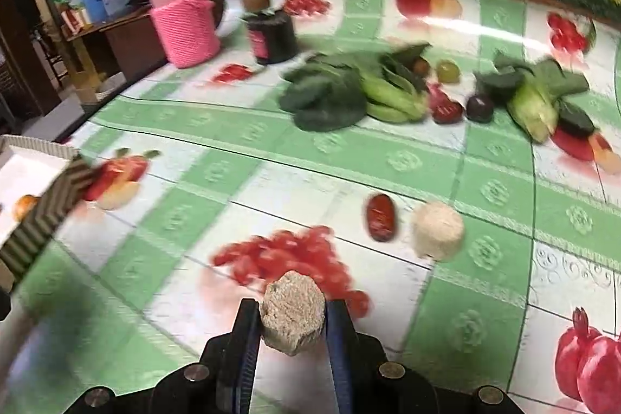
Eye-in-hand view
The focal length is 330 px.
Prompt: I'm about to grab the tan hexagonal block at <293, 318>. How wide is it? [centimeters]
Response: 2.3 cm

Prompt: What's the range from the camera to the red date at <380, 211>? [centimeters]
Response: 17.7 cm

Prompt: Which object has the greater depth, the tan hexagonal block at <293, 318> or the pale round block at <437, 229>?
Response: The pale round block

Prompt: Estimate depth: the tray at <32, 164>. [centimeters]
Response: 31.4 cm

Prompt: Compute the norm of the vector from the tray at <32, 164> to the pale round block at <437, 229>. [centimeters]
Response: 42.7 cm

